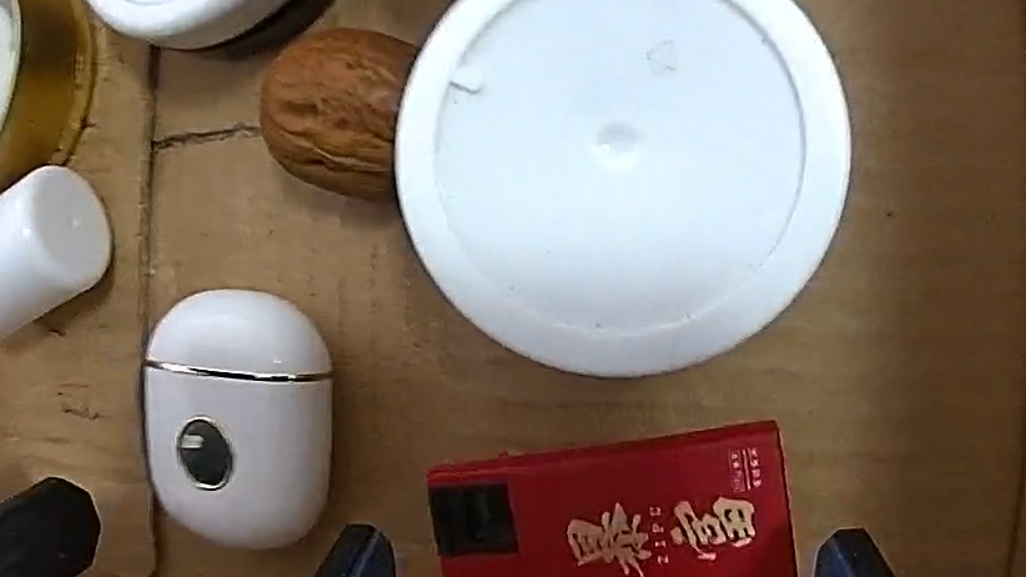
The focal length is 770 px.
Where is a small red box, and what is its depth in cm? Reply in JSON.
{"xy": [653, 526], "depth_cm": 13.8}
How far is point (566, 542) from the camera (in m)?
0.141
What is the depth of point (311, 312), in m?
0.160
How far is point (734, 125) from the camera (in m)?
0.104
